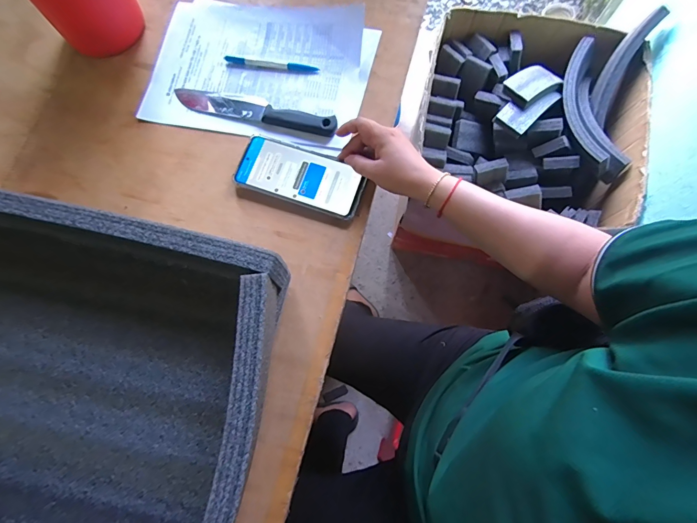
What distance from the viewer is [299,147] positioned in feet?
1.638

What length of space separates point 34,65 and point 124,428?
1.759 ft

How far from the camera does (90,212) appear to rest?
38.6 centimetres

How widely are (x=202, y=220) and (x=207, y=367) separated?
18.9 centimetres

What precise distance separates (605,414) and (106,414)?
46.1 centimetres

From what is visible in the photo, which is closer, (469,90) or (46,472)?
(46,472)

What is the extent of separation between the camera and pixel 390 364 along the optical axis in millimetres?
634

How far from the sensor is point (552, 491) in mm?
194

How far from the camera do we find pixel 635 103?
87.5cm

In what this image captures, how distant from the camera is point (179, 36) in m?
0.559

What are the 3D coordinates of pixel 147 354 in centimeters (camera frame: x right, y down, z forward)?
(-22.9, 10.6, 42.3)

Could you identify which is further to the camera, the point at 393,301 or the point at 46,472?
the point at 393,301

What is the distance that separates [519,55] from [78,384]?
1110 mm

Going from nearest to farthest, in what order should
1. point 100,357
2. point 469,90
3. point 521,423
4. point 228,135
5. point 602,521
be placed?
point 602,521 → point 521,423 → point 100,357 → point 228,135 → point 469,90

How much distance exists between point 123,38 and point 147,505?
24.02 inches

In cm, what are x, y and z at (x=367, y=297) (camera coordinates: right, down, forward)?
(6.3, 11.5, 120.2)

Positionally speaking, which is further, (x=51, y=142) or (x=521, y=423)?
(x=51, y=142)

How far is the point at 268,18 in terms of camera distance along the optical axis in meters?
0.553

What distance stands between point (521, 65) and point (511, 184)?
12.19 inches

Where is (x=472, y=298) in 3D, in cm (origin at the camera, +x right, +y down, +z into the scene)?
(40.4, 12.1, 120.6)

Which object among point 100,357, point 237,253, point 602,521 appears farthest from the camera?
point 100,357

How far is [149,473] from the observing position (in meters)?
0.387

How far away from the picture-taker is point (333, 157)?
494mm
